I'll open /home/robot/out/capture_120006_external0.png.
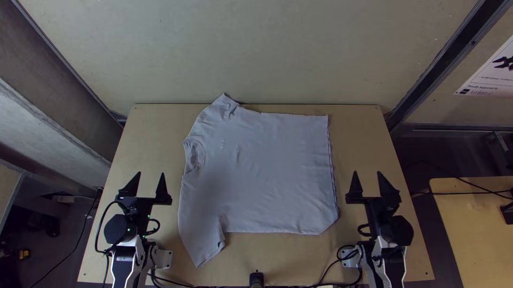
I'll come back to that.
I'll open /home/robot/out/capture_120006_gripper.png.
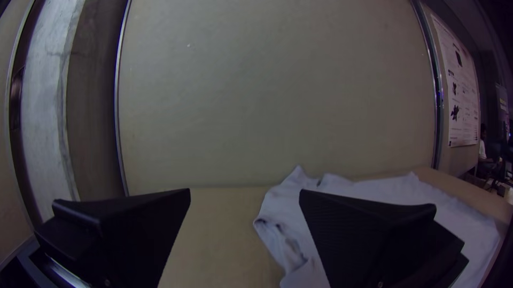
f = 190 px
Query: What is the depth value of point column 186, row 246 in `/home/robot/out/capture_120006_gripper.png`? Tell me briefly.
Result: Depth: 31.1 centimeters.
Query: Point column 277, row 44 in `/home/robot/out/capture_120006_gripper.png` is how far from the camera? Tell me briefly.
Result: About 52.7 centimeters from the camera.
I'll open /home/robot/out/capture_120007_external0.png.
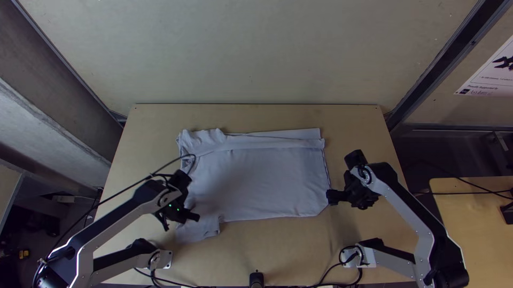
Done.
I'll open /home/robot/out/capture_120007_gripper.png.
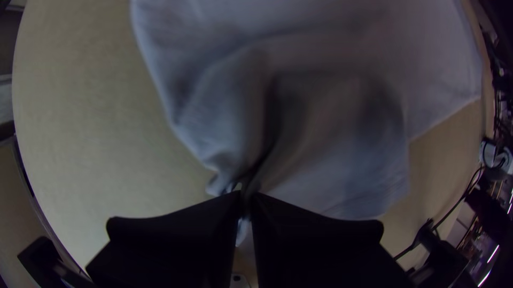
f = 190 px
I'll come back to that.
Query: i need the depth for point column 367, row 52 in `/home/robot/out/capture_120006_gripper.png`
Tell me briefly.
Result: Looks like 53.1 centimeters.
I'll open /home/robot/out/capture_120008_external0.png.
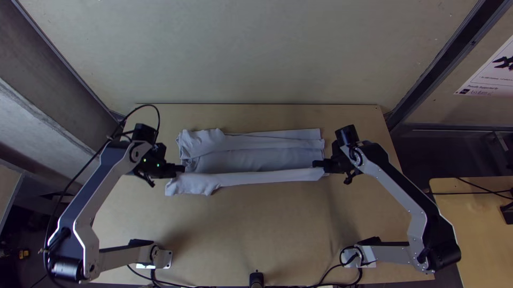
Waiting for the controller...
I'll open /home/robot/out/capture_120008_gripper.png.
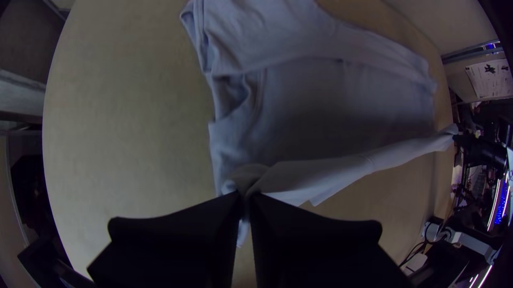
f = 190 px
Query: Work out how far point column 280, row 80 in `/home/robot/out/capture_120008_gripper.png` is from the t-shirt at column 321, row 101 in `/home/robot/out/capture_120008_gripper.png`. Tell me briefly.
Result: roughly 6.5 centimeters
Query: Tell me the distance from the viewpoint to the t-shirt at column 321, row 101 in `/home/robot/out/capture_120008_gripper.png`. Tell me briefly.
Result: Roughly 23.4 centimeters from the viewpoint.
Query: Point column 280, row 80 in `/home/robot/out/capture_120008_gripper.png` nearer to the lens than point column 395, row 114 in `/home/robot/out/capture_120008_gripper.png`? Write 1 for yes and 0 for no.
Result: 1
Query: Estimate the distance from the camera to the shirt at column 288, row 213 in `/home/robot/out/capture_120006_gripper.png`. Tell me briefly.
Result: 38.5 centimeters, roughly.
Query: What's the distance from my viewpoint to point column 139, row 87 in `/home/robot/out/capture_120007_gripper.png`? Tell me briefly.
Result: Looks like 10.9 centimeters.
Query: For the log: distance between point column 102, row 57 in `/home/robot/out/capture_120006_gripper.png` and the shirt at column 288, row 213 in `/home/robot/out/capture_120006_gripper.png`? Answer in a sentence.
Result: They're about 75.2 centimeters apart.
